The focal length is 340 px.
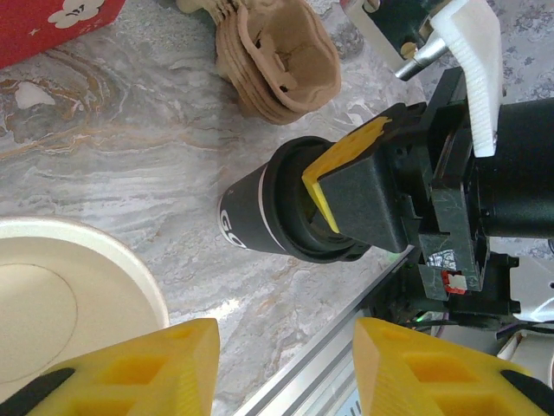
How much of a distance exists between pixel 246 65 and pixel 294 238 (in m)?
0.15

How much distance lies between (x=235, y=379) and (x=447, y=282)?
22.8 centimetres

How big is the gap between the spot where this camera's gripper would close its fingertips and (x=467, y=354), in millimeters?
44

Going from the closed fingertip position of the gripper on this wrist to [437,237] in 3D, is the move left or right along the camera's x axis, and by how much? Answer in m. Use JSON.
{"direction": "right", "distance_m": 0.057}

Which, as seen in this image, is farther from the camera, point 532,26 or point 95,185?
point 532,26

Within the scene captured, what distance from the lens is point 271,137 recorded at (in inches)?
14.27

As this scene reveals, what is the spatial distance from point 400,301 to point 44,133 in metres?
0.43

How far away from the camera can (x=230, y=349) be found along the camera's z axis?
0.30 metres

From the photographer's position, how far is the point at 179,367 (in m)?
0.06

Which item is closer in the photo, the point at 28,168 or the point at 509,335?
the point at 28,168

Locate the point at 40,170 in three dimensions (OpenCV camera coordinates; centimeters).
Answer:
(-16.2, -2.6, 22.6)

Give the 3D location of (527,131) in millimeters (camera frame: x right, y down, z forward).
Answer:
(90, -28, 123)

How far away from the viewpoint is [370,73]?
0.50 m

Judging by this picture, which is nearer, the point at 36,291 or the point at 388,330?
the point at 388,330

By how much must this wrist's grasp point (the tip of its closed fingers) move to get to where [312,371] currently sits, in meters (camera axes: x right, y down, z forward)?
(0.032, 0.139, 0.269)

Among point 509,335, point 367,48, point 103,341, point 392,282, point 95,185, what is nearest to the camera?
point 103,341

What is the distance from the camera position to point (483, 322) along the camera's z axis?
0.37 metres

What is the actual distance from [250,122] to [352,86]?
0.645 feet

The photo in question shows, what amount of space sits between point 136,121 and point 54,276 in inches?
5.31

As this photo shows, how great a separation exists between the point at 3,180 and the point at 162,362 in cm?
21.6

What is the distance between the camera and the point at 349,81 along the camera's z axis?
0.47 m

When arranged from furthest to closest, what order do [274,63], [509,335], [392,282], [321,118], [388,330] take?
[509,335] > [392,282] > [321,118] > [274,63] > [388,330]

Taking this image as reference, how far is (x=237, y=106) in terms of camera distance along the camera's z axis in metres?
0.34

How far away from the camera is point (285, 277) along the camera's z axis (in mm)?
351

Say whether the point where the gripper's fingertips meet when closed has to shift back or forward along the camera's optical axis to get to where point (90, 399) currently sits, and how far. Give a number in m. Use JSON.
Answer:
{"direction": "back", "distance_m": 0.035}

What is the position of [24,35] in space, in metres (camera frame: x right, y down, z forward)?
(-0.149, -0.101, 0.196)

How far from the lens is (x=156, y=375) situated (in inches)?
2.47
